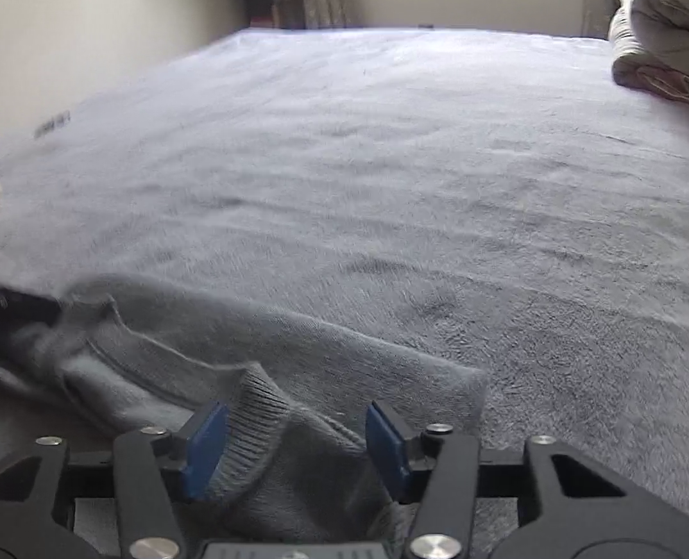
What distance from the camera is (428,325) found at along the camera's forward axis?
28.7 cm

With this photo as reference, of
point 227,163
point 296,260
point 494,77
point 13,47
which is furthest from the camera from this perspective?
point 13,47

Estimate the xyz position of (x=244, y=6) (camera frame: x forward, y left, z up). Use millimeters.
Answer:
(2510, 563, 1667)

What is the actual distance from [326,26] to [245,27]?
0.509 metres

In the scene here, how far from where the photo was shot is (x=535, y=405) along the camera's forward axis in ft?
0.747

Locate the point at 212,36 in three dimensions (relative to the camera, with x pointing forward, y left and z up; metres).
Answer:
(2.388, 0.715, 1.393)

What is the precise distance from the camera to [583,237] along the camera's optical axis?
35.1 centimetres

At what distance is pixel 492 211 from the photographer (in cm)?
39.6

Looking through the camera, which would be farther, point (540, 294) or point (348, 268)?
point (348, 268)

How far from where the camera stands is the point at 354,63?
1036 mm

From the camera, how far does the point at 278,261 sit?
36.4 cm

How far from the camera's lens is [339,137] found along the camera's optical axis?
59.7 centimetres

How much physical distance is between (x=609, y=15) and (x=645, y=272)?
2256mm

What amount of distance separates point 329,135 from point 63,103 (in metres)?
1.746

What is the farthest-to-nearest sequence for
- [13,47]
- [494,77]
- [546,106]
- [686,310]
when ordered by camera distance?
[13,47], [494,77], [546,106], [686,310]

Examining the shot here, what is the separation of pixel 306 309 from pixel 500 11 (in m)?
2.524

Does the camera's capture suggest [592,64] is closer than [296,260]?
No

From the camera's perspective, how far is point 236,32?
253.6cm

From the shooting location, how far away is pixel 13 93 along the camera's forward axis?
59.25 inches

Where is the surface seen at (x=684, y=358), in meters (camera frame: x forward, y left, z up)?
(0.232, -0.207, -0.045)

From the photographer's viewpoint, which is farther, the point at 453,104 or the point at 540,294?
the point at 453,104

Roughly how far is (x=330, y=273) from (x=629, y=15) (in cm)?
78.6

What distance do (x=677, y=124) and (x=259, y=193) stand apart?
61.8 cm
